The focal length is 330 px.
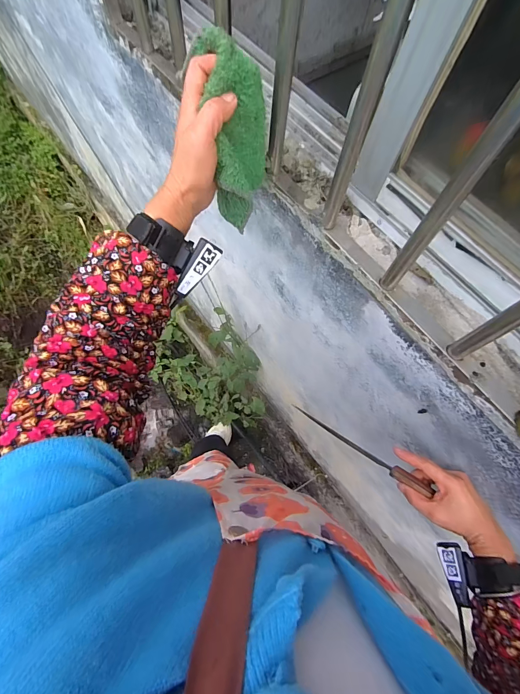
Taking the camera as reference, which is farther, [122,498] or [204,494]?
[204,494]

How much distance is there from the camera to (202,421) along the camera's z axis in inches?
63.13

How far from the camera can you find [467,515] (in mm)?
431

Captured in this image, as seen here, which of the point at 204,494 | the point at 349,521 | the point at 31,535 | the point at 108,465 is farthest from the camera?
the point at 349,521

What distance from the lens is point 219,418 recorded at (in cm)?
127.0

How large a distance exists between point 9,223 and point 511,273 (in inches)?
86.14

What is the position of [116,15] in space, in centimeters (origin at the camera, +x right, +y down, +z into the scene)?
(-23.7, -54.6, 54.5)

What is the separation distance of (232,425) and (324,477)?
42.0 cm

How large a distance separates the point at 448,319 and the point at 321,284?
0.174 m

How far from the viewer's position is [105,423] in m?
0.255

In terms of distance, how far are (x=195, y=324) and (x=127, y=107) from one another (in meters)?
0.852

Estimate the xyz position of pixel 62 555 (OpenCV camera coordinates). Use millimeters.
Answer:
(-96, 101, 161)

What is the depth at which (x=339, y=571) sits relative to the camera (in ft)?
0.823

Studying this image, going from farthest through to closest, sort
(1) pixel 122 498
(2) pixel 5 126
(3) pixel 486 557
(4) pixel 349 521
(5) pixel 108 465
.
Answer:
(2) pixel 5 126 > (4) pixel 349 521 > (3) pixel 486 557 > (5) pixel 108 465 > (1) pixel 122 498

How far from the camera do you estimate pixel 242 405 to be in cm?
121.1

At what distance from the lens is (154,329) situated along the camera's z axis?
1.142 feet

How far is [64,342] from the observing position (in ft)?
0.956

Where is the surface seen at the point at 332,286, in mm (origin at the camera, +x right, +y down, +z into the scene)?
(103, -85, 470)

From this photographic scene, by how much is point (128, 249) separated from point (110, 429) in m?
0.164

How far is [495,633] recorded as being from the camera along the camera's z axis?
0.368 meters

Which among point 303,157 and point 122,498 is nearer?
point 122,498

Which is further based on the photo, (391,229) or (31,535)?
(391,229)

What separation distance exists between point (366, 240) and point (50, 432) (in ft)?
1.336
